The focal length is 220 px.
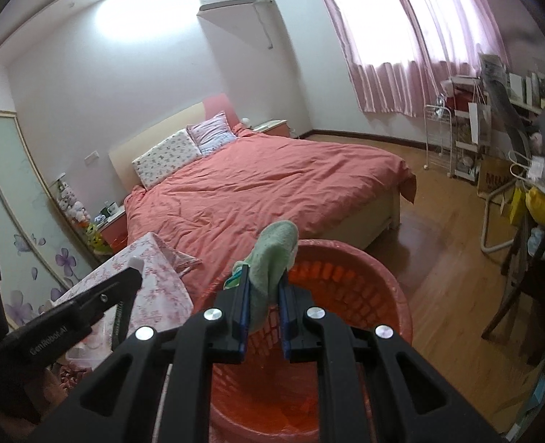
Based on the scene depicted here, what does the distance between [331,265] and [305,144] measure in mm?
1267

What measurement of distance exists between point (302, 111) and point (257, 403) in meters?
3.262

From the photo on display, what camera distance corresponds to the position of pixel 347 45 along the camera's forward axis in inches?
66.83

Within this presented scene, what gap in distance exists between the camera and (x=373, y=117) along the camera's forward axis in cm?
213.5

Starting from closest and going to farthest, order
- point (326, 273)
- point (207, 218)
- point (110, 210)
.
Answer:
point (326, 273), point (207, 218), point (110, 210)

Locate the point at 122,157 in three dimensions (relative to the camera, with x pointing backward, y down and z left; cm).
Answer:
(-186.3, -65.9, 155.1)

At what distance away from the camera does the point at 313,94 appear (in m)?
2.645

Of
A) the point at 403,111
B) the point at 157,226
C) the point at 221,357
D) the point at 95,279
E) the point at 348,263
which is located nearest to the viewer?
the point at 221,357

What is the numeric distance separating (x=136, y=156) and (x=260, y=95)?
1.657 meters

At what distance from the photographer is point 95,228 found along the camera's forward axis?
179.3 cm

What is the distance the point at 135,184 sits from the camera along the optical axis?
6.573 feet

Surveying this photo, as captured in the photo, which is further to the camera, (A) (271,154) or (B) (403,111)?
(B) (403,111)

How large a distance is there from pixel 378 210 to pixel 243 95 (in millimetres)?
2198

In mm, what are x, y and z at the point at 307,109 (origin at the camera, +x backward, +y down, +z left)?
(-2925, -1619, -516)

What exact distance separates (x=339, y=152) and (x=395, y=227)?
0.556m

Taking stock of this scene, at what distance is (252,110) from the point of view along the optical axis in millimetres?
2526

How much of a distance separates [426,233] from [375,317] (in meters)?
1.121

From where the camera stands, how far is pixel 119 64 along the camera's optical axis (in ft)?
4.958

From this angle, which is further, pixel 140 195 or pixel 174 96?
pixel 174 96

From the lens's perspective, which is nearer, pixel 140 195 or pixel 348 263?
pixel 348 263

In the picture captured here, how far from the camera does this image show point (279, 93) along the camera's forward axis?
262.5 cm

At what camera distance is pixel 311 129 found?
3086 mm

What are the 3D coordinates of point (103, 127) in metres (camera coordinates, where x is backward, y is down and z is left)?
(-1.689, -0.997, 1.779)
